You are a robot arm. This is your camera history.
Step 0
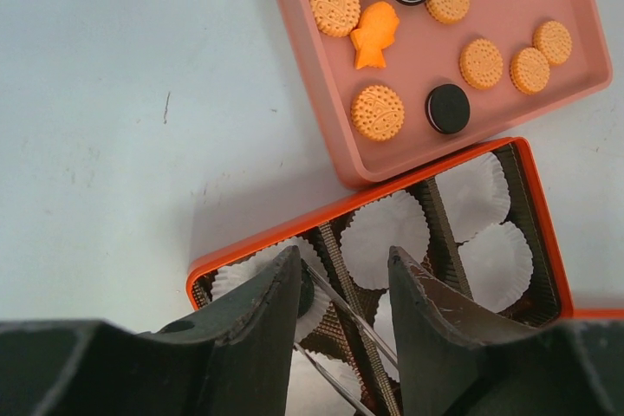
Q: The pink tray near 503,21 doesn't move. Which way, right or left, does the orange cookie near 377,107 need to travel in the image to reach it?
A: right
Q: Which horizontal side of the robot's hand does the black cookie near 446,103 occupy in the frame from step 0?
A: right
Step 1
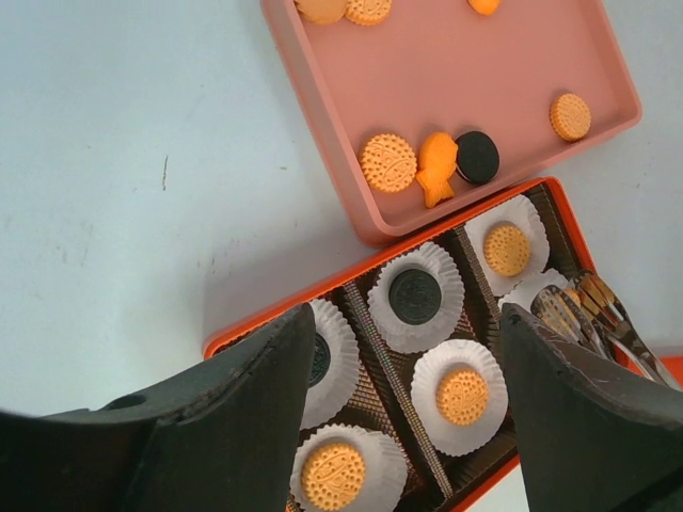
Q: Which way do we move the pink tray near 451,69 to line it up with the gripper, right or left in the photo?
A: left
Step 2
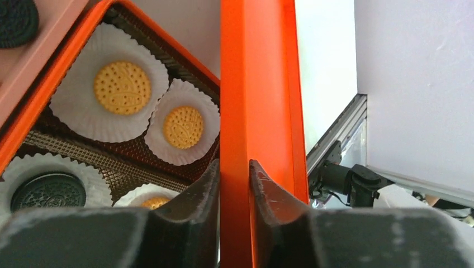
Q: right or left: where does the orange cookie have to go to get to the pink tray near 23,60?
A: left
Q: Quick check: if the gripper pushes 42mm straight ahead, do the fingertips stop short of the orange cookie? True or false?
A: true
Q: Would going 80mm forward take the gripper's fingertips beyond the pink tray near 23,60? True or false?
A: true
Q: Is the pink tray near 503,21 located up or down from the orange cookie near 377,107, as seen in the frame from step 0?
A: up
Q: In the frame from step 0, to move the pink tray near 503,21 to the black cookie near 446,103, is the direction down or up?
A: down
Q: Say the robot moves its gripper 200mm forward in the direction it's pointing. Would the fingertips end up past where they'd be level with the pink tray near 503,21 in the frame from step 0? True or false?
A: false
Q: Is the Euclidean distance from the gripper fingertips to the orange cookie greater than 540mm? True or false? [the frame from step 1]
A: false
